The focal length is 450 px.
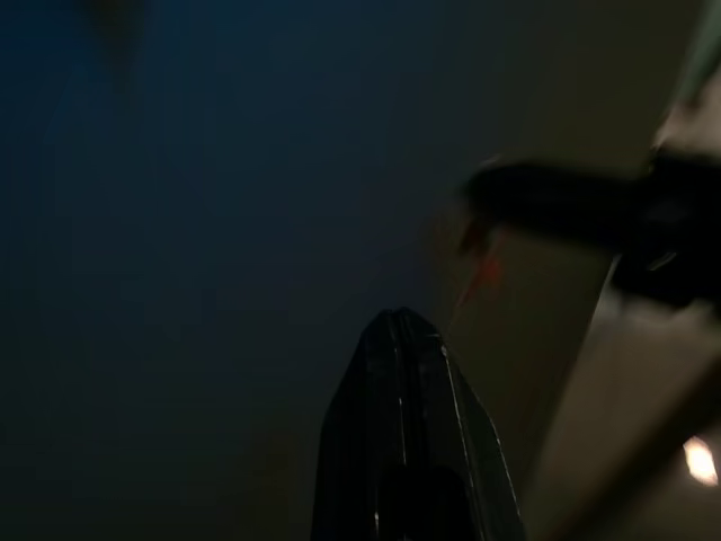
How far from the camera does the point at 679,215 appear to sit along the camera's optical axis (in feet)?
0.51

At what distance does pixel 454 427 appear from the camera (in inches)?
2.86

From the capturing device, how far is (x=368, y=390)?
0.08 metres

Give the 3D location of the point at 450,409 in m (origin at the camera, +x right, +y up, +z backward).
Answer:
(0.015, -0.023, -0.075)

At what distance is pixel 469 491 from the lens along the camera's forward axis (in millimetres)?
65

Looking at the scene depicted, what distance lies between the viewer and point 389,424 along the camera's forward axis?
7.3 centimetres

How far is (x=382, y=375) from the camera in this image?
81 millimetres

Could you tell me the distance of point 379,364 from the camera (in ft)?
0.27

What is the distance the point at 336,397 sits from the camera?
8.5 centimetres

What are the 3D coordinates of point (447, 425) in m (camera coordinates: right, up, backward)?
(0.014, -0.025, -0.073)

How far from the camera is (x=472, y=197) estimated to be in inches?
8.14
